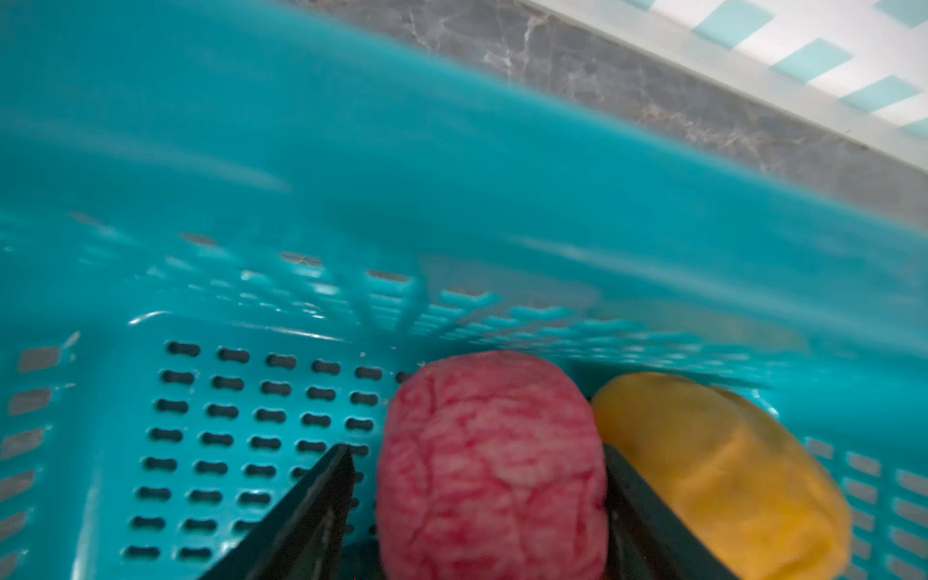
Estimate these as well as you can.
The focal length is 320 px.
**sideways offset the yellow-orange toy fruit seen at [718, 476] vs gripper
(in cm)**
Right by 7.2 cm.

